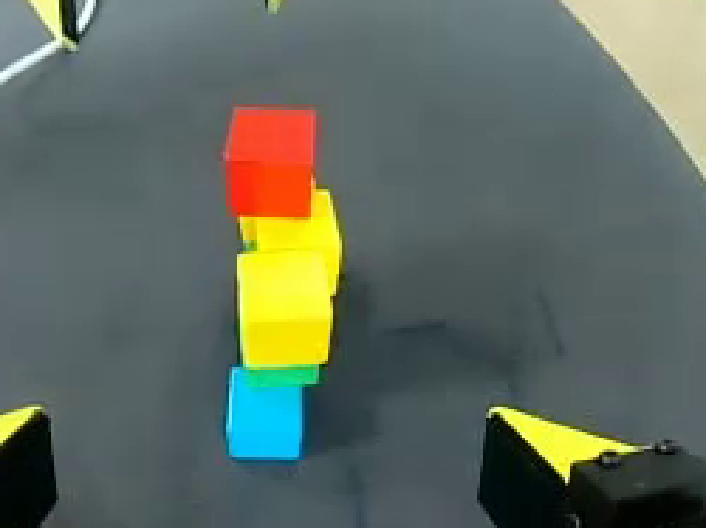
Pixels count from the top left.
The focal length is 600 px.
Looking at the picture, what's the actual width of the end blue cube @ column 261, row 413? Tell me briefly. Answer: Maybe 2.9 cm.
